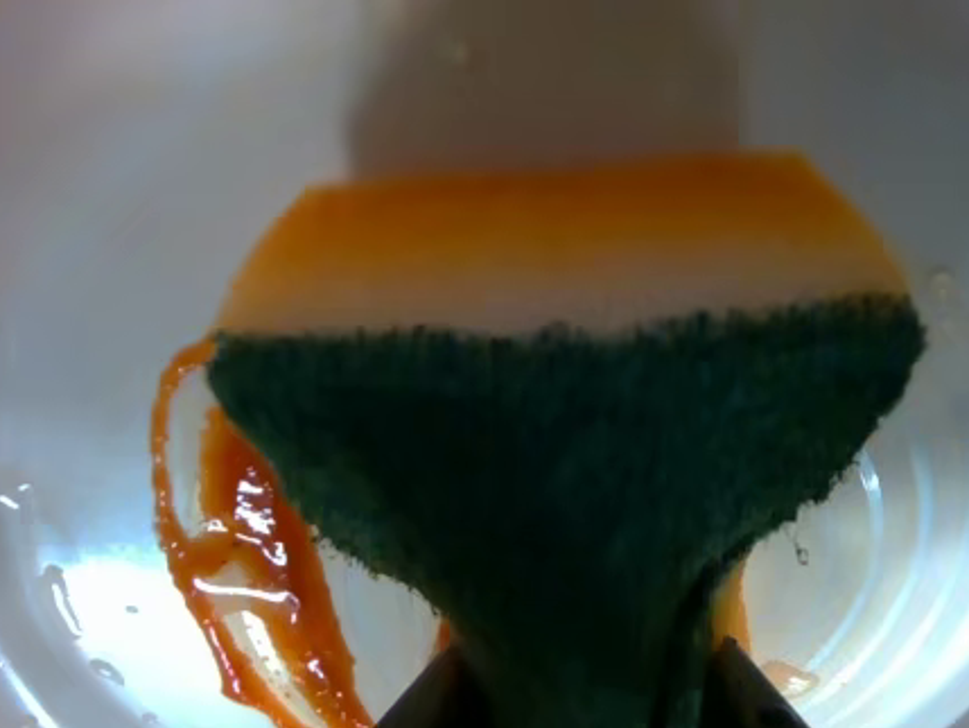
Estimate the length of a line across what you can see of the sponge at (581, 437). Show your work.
Actual size ≈ 6.5 cm
Opposite edges: (393, 578), (866, 226)
Apparent size = √((866 - 393)² + (578 - 226)²) = 590 px
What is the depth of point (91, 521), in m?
0.093
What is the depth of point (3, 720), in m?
0.103
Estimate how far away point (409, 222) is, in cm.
7.5
